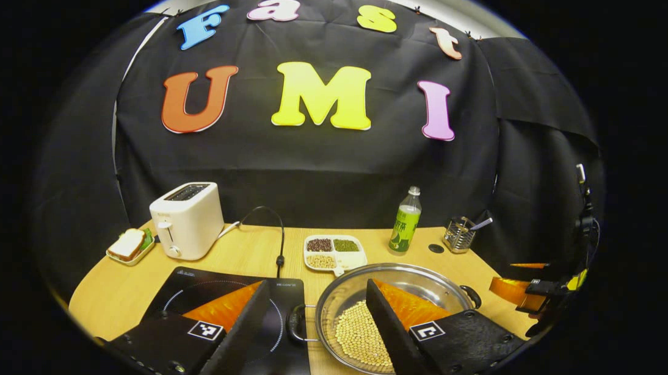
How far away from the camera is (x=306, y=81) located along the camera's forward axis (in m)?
0.579

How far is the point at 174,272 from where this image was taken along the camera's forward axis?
0.817 feet

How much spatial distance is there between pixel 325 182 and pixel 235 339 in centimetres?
62.5

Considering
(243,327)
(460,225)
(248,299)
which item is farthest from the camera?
(460,225)

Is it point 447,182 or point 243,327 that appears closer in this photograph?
point 243,327

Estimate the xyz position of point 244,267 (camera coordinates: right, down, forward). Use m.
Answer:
(-0.201, 0.203, 0.372)

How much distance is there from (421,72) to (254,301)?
3.011ft

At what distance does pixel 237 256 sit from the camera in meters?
0.409

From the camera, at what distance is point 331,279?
365mm

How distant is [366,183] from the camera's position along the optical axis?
70.1 centimetres

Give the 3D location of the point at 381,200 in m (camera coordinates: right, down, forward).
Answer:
(0.181, 0.056, 0.727)

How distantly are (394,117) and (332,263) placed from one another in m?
0.590

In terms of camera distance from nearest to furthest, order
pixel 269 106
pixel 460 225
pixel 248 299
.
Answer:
pixel 248 299
pixel 460 225
pixel 269 106

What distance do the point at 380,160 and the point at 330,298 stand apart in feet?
1.821

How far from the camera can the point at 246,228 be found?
55.4cm

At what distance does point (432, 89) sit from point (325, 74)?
1.389 ft

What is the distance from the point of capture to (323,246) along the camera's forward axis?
471 millimetres

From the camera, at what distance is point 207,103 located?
51.8 centimetres

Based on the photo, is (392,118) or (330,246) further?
(392,118)

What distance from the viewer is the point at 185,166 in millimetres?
553

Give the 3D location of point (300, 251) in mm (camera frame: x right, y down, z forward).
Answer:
(-85, 183, 462)

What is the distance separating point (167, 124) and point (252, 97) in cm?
34.8
